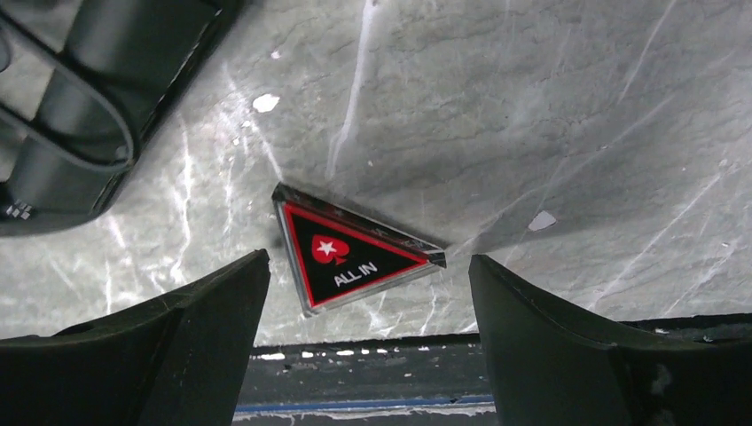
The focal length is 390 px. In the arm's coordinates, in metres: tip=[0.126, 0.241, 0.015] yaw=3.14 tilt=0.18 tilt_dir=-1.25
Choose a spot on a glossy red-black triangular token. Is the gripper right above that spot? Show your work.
Glossy red-black triangular token: at (348, 261)
Going straight down, the gripper lands at: (368, 257)
Offset right in the picture: about -0.007 m
Offset up in the picture: about -0.003 m
Picture right, in the arm's axes = (cos(yaw), sin(yaw)) = (cos(3.14), sin(3.14)) = (-1.000, 0.002)
Picture up, in the arm's axes = (-sin(yaw), cos(yaw)) = (-0.002, -1.000)
Move = offset right * picture right + offset up * picture up = -0.007 * (-1.000, 0.002) + (-0.003) * (-0.002, -1.000) = (0.007, 0.003) m
Target = tip + move = (0.126, 0.241) + (0.007, 0.003) = (0.133, 0.244) m
Length of the move = sqrt(0.007^2 + 0.003^2) = 0.008 m
Lined up (within 0.02 m)? 0.008 < 0.02, so yes
